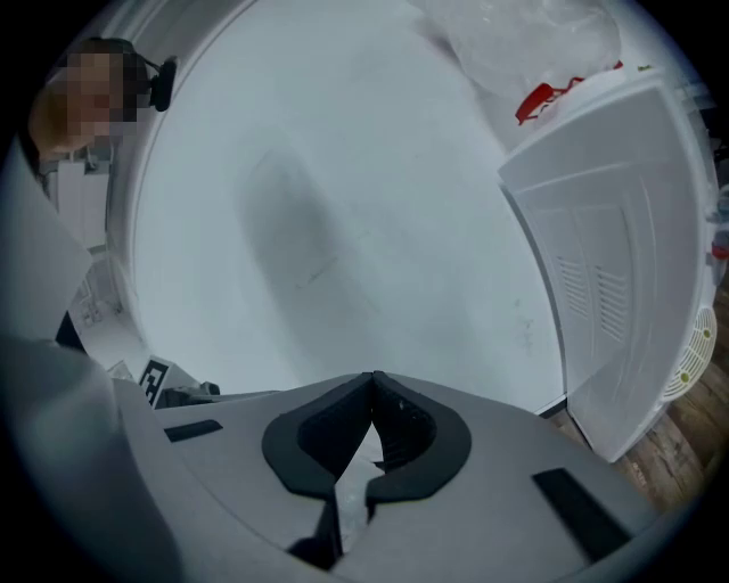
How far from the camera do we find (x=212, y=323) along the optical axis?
493mm

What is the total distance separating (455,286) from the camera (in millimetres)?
305

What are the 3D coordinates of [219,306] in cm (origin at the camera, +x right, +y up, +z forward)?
(-48.7, -5.7, 45.4)

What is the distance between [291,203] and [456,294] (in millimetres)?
375

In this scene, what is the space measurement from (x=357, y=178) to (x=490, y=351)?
45.1 centimetres

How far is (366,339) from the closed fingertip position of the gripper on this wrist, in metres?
0.28

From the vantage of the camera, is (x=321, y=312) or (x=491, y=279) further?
(x=321, y=312)

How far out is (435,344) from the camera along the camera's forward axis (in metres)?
0.35

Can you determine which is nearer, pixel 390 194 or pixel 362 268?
pixel 390 194

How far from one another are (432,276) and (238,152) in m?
0.53

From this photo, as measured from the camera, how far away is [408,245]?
11.80 inches

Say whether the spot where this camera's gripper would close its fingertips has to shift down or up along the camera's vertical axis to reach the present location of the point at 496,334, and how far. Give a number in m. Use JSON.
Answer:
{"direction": "down", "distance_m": 0.043}

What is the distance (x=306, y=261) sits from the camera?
13.66 inches

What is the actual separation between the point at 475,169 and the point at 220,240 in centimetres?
61.0

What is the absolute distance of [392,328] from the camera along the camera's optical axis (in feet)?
1.18

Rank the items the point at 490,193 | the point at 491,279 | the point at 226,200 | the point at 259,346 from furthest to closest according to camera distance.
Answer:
the point at 259,346 → the point at 226,200 → the point at 491,279 → the point at 490,193

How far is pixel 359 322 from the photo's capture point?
371 millimetres

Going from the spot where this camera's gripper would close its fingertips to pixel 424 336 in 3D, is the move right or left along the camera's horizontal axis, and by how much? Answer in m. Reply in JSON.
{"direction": "right", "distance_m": 0.124}

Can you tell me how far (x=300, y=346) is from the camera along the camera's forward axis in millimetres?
432

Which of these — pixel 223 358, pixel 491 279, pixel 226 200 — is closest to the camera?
pixel 491 279

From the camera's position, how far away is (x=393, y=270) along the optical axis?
1.049ft

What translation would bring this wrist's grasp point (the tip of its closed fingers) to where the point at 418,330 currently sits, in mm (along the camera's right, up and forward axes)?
(110, -34, 243)

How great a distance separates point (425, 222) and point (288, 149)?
1.023 feet

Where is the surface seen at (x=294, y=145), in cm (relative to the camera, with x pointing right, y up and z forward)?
(-15.1, 29.1, 27.2)

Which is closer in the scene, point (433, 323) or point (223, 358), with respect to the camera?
point (433, 323)

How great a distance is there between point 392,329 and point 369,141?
36.8 cm

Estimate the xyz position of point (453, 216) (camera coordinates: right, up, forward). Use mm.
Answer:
(145, 124, 266)
